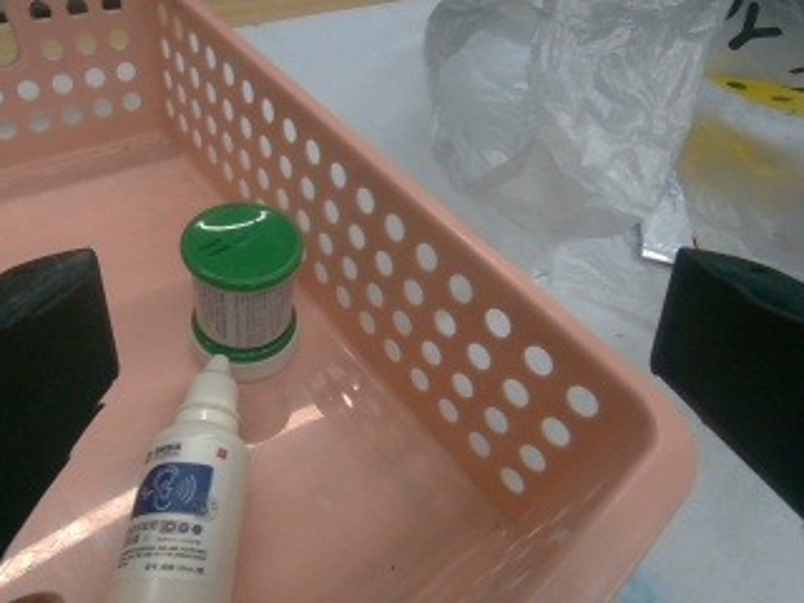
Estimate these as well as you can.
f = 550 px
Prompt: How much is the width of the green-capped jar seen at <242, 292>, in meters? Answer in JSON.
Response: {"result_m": 0.030}

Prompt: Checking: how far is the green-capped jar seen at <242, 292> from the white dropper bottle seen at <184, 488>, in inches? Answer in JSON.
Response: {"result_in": 2.3}

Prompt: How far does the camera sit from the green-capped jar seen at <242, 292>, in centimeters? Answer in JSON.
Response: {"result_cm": 16.8}

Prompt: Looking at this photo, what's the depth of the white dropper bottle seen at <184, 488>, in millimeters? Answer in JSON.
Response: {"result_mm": 148}

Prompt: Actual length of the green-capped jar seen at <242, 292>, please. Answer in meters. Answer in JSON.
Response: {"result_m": 0.056}

